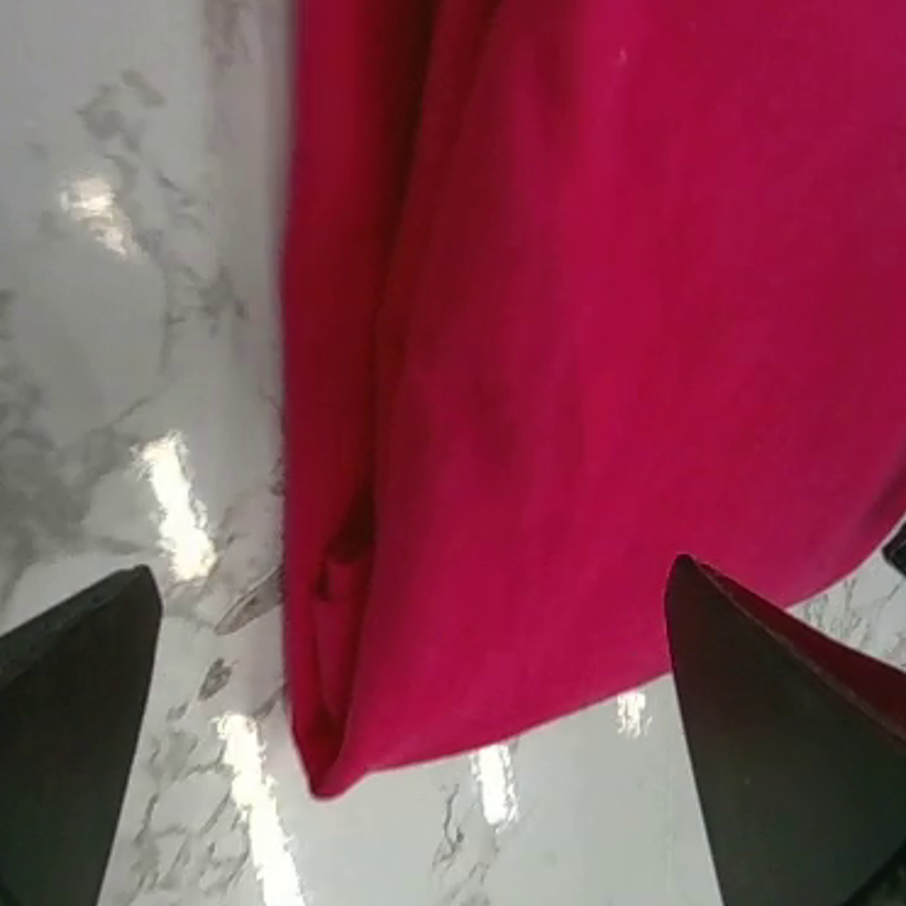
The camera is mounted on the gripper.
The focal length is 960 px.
**depth of the cloth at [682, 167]
Give it in cm. No need to be exact.**
16 centimeters

**From the wrist camera, does the cloth show up left or right of the gripper?**
Right

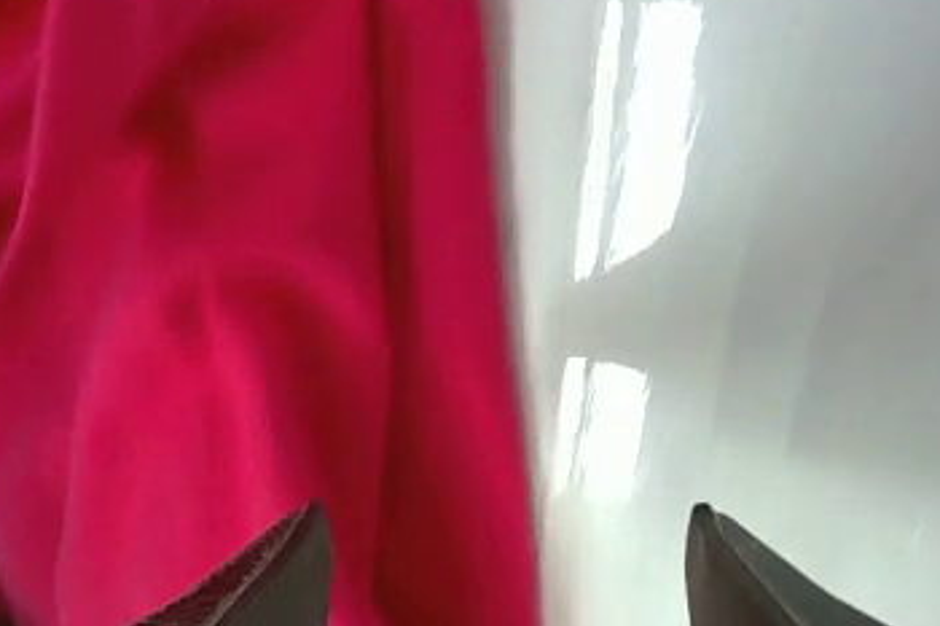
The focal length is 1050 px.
**depth of the cloth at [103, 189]
Give it in cm. No need to be exact.**
18 centimeters

**From the wrist camera, does the cloth show up left or right of the gripper?**
Left

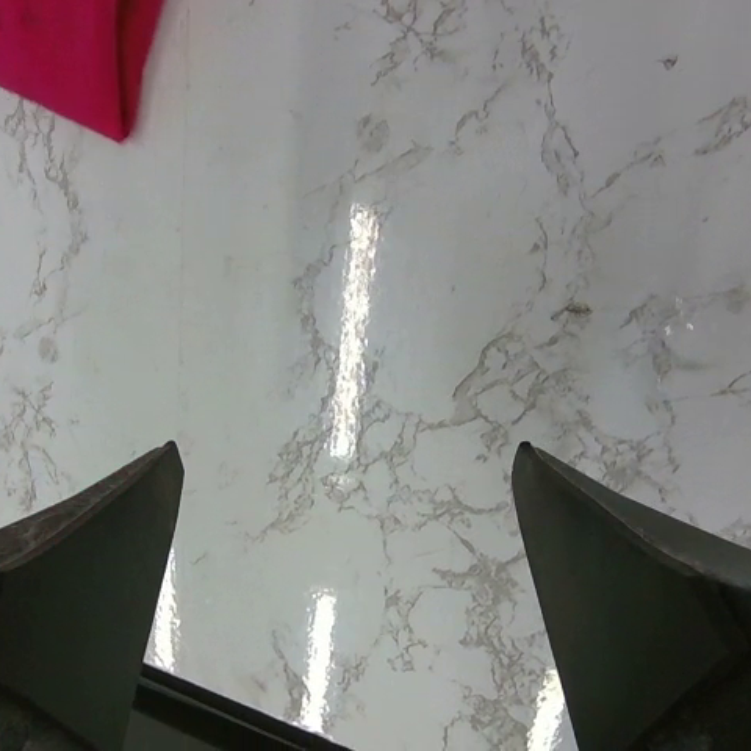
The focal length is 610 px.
**depth of the cloth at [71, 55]
Give it in cm. No need to be exact.**
25 centimeters

**From the wrist camera, does the cloth show up left or right of the gripper?**
Left

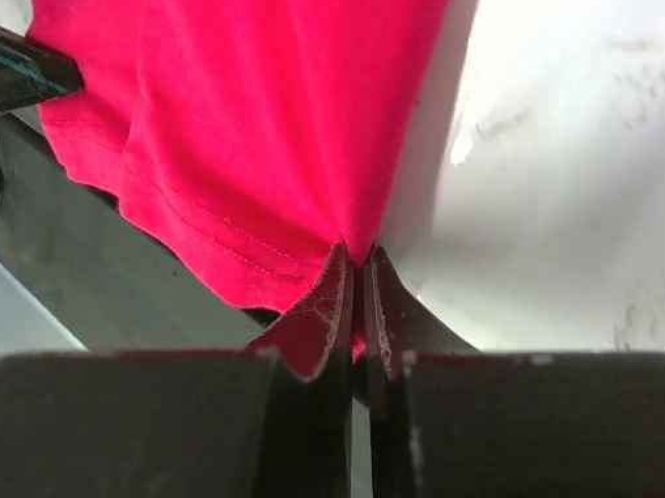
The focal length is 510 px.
**depth of the cloth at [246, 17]
Give it in cm. No need to be exact.**
14 centimeters

**From the wrist camera, does the cloth show up left or right of the gripper?**
Left

